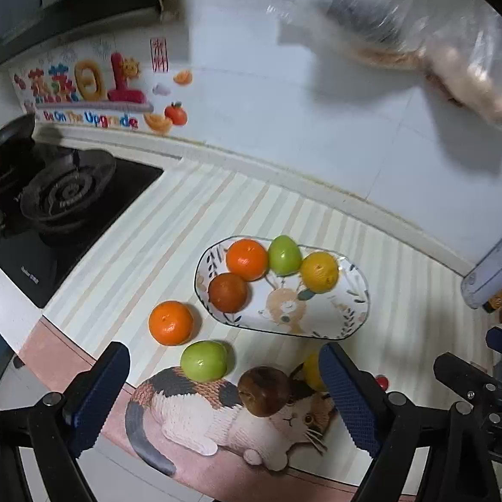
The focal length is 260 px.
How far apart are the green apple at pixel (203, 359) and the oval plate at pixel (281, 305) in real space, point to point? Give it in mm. The distance is about 153 mm.
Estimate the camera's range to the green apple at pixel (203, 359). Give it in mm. Estimated at 309 mm.
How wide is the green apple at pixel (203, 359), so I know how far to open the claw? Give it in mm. About 58 mm.
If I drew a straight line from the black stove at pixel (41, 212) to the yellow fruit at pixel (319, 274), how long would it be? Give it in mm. ~573 mm
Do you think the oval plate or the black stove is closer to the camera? The oval plate, it seems.
